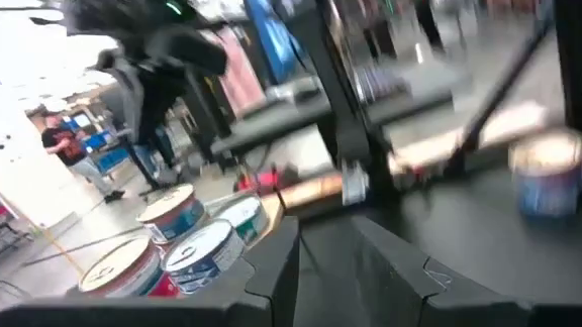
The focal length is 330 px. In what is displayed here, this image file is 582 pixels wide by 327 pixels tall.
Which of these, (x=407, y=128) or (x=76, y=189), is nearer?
(x=407, y=128)

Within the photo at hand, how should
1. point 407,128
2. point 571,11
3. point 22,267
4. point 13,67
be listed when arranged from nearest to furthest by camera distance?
point 571,11 < point 407,128 < point 22,267 < point 13,67

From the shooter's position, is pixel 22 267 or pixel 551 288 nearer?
pixel 551 288

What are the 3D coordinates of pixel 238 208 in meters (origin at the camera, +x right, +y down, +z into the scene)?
(-0.074, 0.065, 0.469)

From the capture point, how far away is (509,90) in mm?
542

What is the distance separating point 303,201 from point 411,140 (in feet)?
1.22

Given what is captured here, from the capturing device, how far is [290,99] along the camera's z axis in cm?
118.9

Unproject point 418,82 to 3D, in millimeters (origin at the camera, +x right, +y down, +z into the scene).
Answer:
(398, -253, 1015)

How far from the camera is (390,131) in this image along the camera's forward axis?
89.9 centimetres

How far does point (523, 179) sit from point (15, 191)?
578.6cm

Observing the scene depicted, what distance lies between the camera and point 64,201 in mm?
4850

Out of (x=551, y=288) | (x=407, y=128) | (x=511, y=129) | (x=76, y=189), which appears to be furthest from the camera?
(x=76, y=189)

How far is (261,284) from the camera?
0.201 feet

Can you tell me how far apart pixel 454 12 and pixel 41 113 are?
5509mm

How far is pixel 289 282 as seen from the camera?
7.6 cm

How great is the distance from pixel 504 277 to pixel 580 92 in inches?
14.01

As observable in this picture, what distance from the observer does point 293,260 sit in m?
0.08

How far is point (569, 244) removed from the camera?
39.2 cm

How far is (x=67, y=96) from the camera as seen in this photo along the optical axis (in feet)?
15.11

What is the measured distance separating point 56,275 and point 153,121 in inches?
155.07

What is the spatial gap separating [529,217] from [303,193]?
0.47 metres

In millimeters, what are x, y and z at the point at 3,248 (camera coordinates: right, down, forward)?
(-4015, 1194, 4554)

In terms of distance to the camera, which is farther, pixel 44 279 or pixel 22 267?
pixel 22 267
